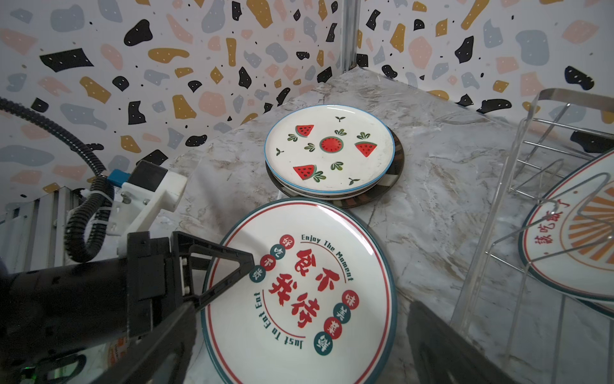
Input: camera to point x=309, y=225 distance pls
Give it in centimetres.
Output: Around 27.5 cm
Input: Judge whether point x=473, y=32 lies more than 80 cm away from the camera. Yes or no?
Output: No
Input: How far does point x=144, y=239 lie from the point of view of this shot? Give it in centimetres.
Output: Around 15.8 cm
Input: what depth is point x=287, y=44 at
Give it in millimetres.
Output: Around 524 mm
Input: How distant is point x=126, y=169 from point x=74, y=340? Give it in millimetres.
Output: Around 412 mm
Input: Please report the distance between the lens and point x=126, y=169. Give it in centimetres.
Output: Around 45.6 cm
